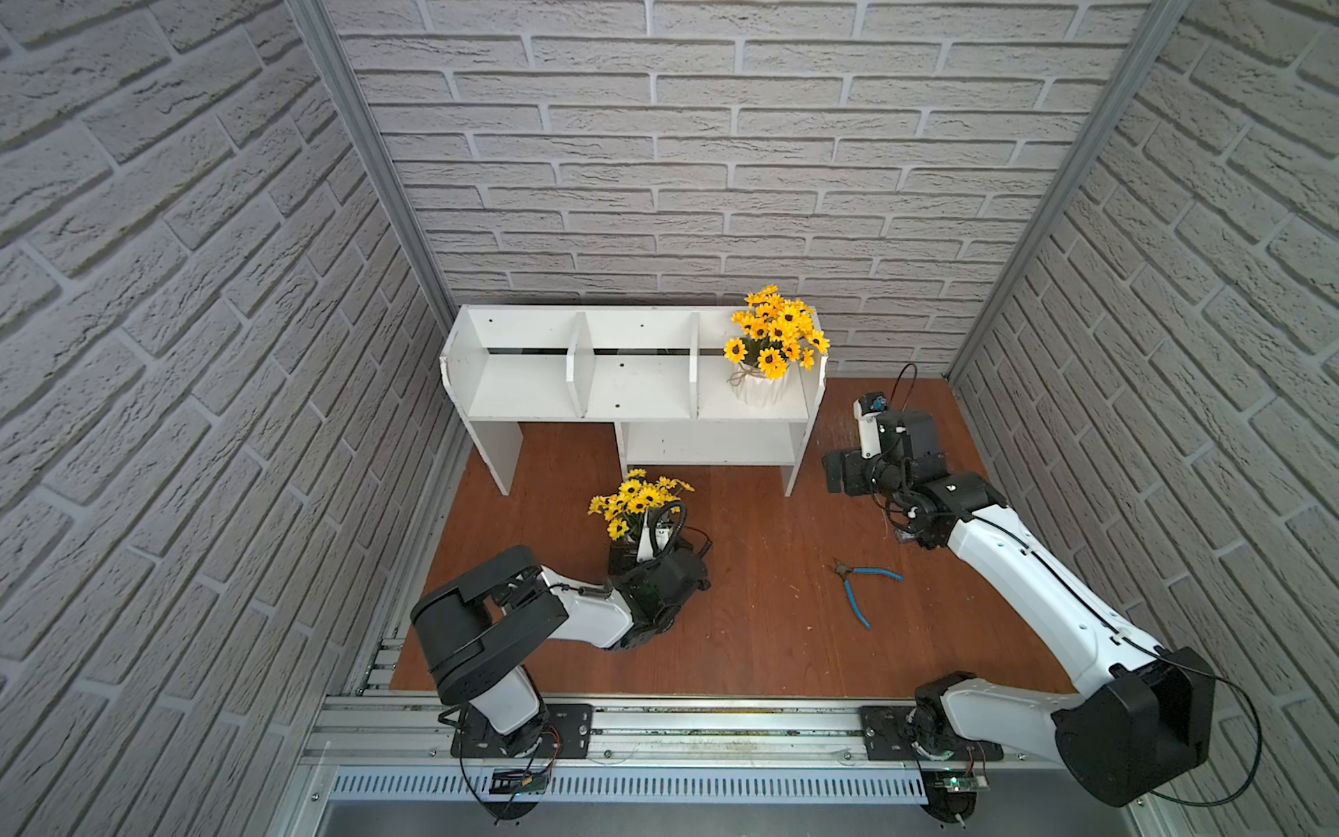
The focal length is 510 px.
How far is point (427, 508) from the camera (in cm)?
105.4
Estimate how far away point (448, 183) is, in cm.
92.9
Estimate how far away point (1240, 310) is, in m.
0.612
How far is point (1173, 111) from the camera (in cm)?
70.7
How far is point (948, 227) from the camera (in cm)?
98.2
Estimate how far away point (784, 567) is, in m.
0.926
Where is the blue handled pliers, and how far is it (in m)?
(845, 572), 0.917 m
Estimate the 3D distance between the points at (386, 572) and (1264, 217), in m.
1.379
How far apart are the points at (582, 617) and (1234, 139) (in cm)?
96.9
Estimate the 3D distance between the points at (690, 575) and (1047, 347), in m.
0.805
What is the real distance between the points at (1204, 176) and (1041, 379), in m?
0.389
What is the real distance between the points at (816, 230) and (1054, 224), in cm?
42.8
